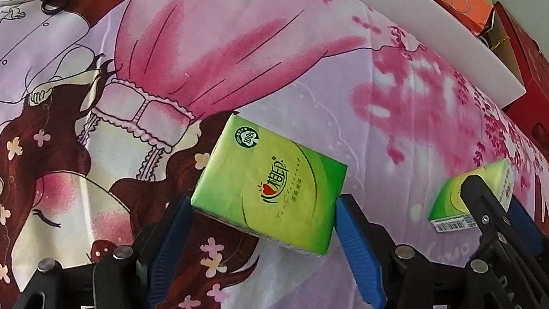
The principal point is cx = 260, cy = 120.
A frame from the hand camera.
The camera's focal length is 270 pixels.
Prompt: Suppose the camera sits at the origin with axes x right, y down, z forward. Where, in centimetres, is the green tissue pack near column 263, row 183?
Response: (0.1, 2.3, 11.6)

